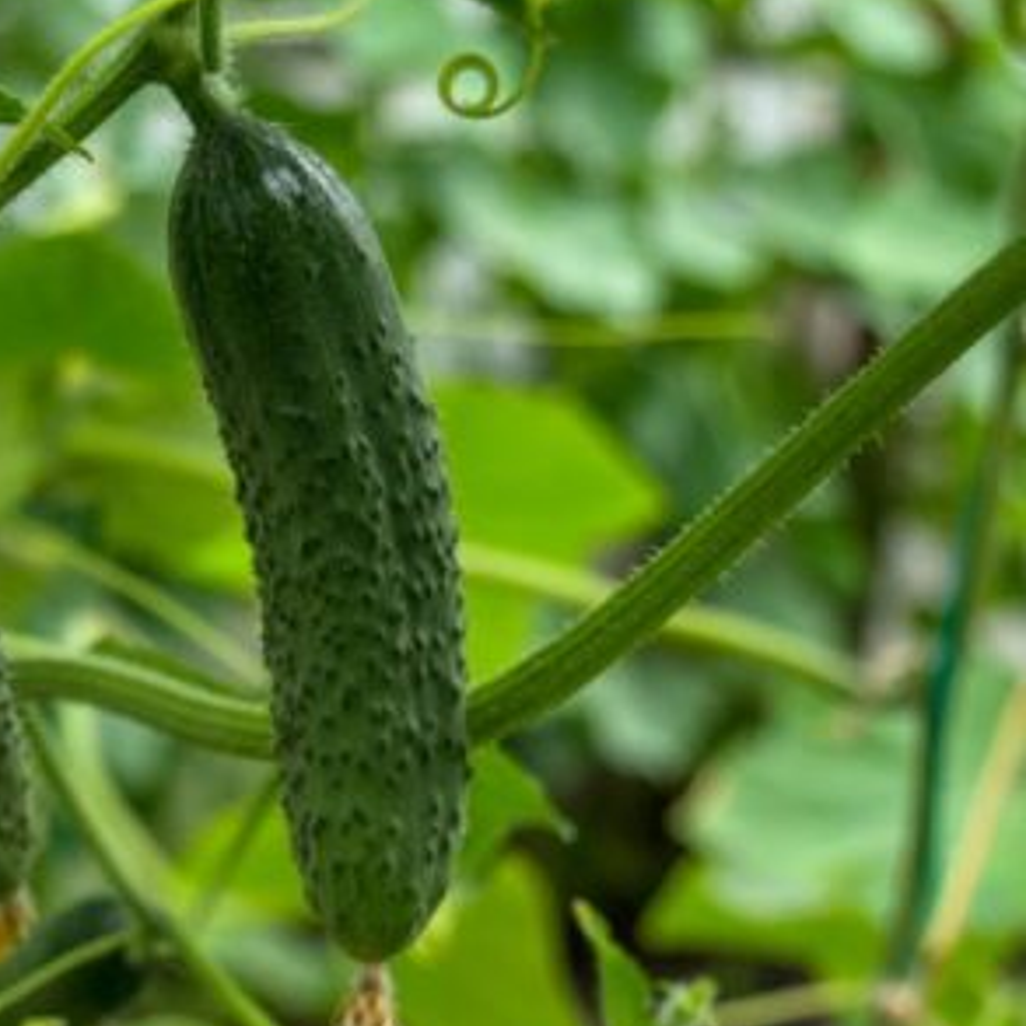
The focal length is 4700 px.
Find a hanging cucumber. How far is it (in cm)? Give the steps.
Location: (334, 520)
Endpoints: (257, 120), (411, 940)
Apparent size = √((411 - 257)² + (940 - 120)²) = 834 px
True size ≈ 10.6 cm
Distance = focal length × true size / apparent size = 4700 × 10.6 / 834 = 59.7 cm
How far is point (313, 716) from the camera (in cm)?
60.2
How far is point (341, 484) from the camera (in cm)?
59.7
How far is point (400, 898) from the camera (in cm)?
60.3
